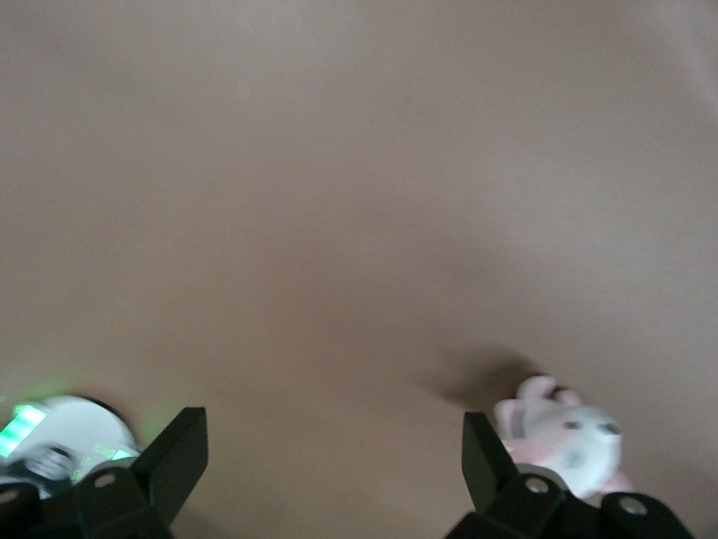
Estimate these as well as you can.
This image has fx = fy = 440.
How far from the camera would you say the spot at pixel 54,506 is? 10.5 cm
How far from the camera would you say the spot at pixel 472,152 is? 51.9 cm
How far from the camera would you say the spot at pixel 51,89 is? 50.1 cm
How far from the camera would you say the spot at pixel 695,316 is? 58.9 cm
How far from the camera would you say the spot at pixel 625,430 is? 65.5 cm
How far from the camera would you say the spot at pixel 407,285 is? 57.9 cm
